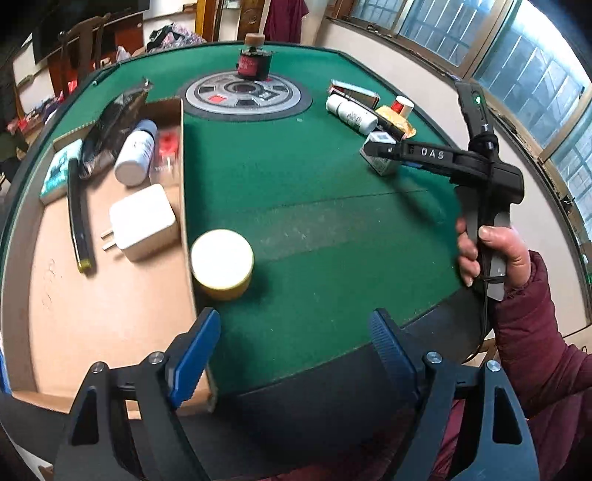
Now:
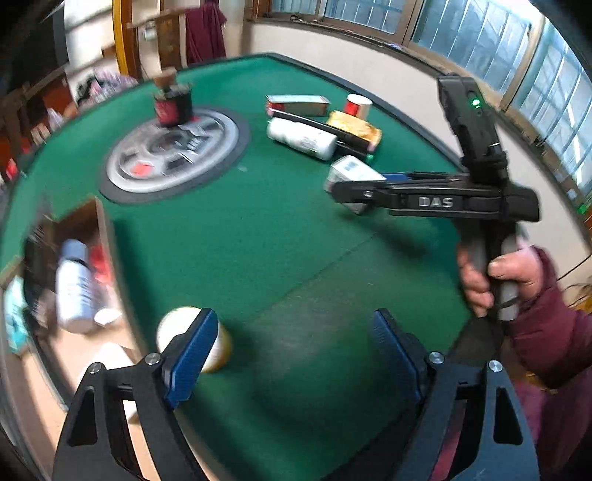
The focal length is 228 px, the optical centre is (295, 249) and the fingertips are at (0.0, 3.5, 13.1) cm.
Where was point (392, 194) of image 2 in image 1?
[404, 144]
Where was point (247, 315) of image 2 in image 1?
[276, 206]
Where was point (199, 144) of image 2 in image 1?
[268, 96]
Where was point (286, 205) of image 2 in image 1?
[327, 151]
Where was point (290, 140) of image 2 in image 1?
[341, 111]
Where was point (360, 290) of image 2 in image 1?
[369, 221]
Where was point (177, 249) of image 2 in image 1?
[235, 152]
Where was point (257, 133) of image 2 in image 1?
[317, 104]
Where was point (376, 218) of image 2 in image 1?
[396, 183]
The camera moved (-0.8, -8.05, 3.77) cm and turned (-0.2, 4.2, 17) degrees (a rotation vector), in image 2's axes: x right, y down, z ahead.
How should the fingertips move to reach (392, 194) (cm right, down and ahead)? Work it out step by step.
Match in image 1: (404, 144)
Lens distortion: too large to triangulate
Depth by eye ≈ 13.8 cm
Right of the camera ≈ 6.4 cm
Down from the camera ≈ -3.6 cm
Offset = (right, down, depth) - fingertips = (6.4, -3.6, 13.8) - (0.0, 3.5, 13.1) = (6.4, -7.1, 0.7) cm
Between the fingers? no
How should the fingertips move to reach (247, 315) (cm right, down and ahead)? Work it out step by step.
Match in image 1: (276, 206)
Lens distortion: small
Corrected for the turn = (276, 206) rotated by (0.2, -4.2, -17) degrees = (247, 215)
Shift in y = 215 - 315 = -100 px
Pixels from centre = 215 - 249 = -34 px
Depth = (focal length × move down - pixels from centre × move ahead) / shift = (228 × (-8.05) - (-34) × 3.77) / (-100) = (-1835.4 - (-128.18)) / (-100) = -1707.22 / (-100) = 17.1 cm
Right of the camera ≈ -3.8 cm
Down from the camera ≈ 5.2 cm
Offset = (right, down, depth) - fingertips = (-3.8, 5.2, 17.1) - (0.0, 3.5, 13.1) = (-3.8, 1.7, 4.0) cm
Between the fingers? no
